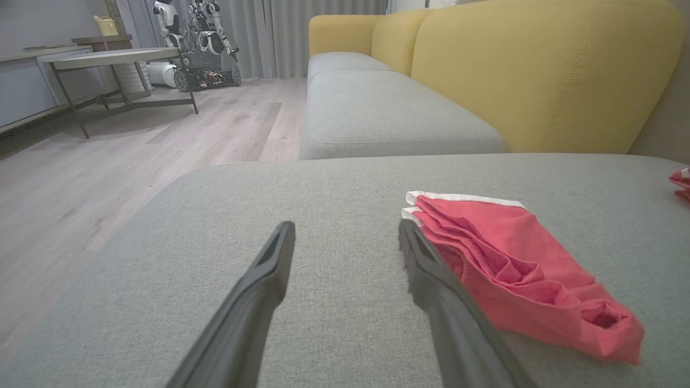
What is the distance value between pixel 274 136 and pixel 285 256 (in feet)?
5.48

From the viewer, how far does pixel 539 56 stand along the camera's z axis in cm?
63.9

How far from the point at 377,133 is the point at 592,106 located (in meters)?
0.51

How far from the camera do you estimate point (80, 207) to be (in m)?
1.01

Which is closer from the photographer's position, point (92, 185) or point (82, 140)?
point (92, 185)

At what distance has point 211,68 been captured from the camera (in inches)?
113.13

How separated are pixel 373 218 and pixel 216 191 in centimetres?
24.6

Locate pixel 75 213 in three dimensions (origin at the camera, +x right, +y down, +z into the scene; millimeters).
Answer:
(-1049, 28, 978)

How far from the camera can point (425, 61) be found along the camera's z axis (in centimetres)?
133.4

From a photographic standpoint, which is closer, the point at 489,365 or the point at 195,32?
the point at 489,365

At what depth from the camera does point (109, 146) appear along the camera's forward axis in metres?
1.52

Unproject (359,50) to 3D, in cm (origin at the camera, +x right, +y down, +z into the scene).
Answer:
(14.2, -156.0, 261.4)

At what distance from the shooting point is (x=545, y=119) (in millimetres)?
649

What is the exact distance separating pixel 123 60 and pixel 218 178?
183.0 cm

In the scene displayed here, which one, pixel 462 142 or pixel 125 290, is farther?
pixel 462 142

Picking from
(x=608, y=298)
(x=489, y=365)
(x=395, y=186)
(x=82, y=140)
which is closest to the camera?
(x=489, y=365)

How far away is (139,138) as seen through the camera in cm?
160.9

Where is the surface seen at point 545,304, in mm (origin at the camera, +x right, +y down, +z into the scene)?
(108, 54, 139)

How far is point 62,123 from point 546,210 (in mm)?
2918

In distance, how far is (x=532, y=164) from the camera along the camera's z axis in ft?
1.49

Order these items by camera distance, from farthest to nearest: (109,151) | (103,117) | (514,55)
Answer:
(103,117) → (109,151) → (514,55)

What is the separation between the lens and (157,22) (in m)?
2.83

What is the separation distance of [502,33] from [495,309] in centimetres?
91.9
